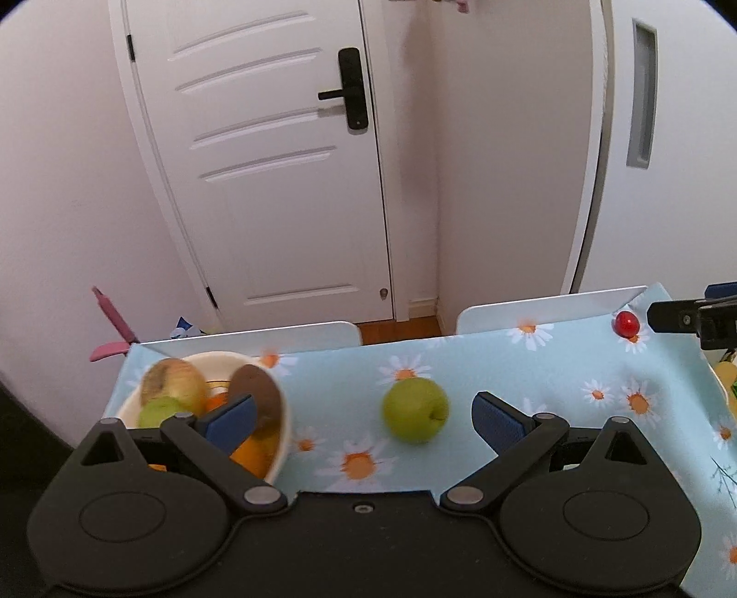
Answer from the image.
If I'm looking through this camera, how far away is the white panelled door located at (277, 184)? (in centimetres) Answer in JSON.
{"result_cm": 107.6}
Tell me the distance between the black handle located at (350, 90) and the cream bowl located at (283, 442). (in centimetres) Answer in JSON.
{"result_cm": 99.6}
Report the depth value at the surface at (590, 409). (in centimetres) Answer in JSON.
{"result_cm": 27.1}
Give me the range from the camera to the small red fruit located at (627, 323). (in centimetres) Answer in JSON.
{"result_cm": 31.7}
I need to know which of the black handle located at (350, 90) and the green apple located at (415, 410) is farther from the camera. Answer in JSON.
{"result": "black handle"}
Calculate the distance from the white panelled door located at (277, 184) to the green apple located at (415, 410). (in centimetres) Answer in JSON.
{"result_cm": 103.2}
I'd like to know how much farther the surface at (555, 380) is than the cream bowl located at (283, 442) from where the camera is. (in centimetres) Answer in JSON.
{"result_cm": 5.2}
